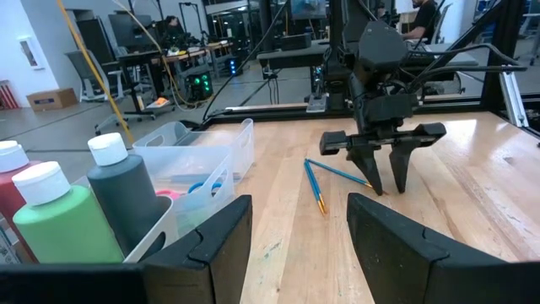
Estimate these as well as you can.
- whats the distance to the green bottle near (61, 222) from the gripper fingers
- 0.182 m.
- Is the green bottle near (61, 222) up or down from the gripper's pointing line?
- Down.
